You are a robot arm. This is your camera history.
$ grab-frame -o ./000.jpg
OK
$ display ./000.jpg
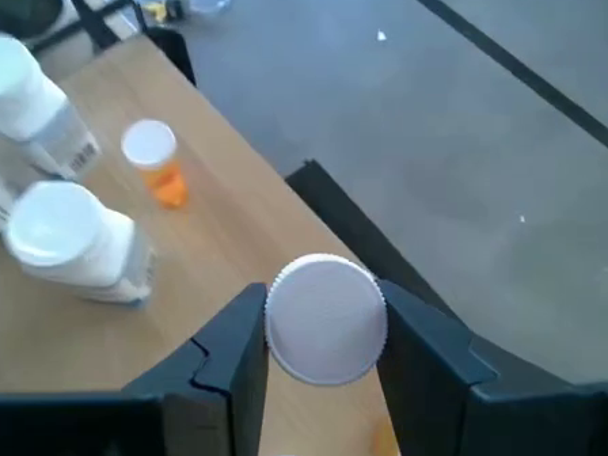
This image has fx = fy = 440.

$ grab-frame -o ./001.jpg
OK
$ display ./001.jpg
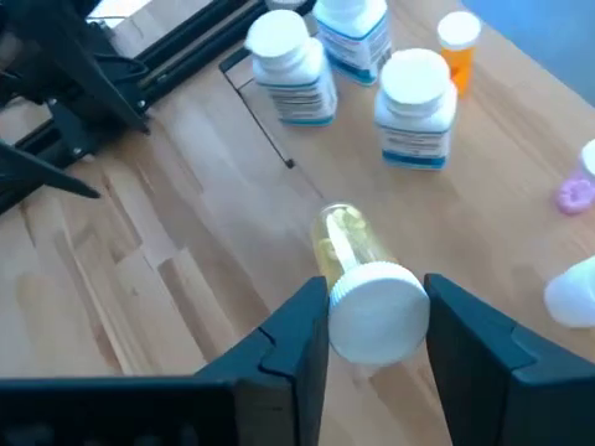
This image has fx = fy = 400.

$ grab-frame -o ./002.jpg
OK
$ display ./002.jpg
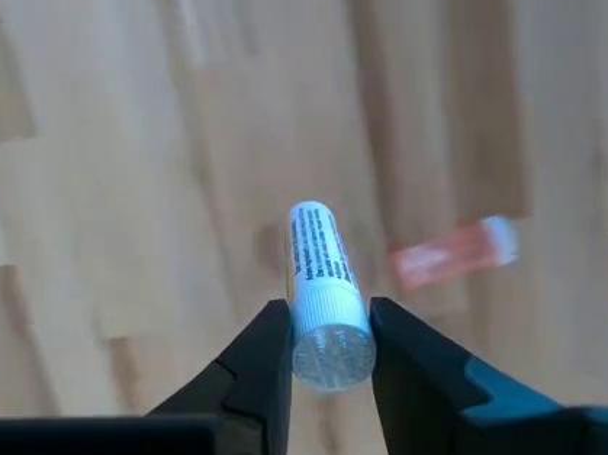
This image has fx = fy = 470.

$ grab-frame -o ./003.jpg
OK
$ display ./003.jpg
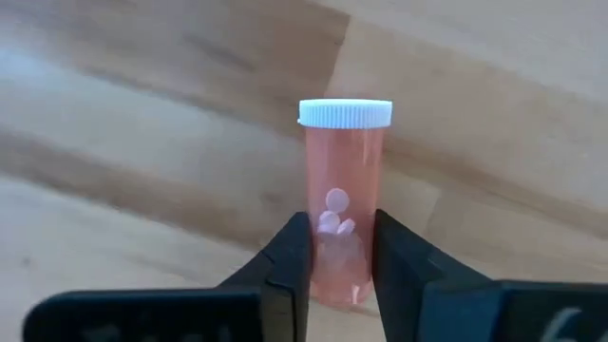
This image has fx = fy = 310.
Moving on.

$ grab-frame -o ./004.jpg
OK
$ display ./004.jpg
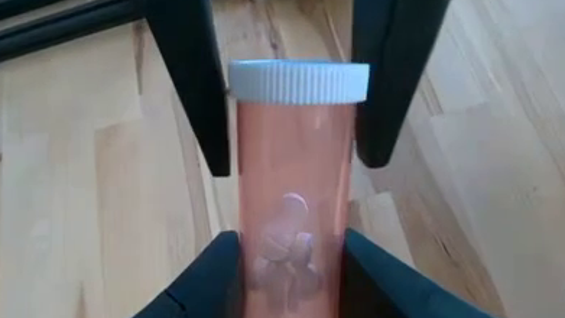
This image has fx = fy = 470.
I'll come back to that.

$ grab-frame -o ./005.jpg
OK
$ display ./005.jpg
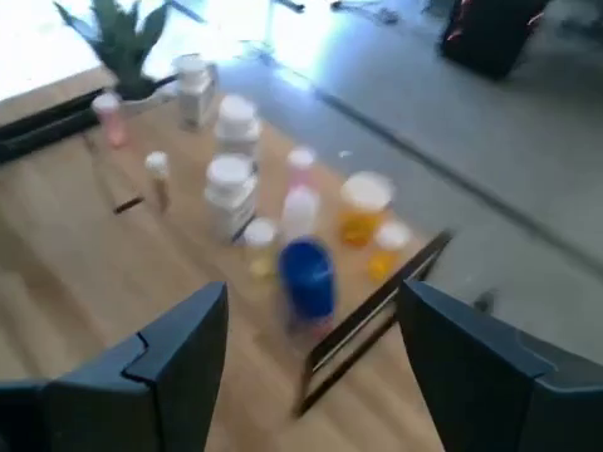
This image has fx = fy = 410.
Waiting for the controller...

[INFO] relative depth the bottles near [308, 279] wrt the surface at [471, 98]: -218.4 centimetres
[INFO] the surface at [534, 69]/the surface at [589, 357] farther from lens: the surface at [534, 69]
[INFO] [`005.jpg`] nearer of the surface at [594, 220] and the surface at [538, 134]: the surface at [594, 220]
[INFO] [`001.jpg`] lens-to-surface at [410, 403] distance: 37.6 centimetres
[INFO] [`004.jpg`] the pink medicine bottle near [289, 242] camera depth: 9.1 centimetres
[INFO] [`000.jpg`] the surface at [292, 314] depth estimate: 8.9 centimetres
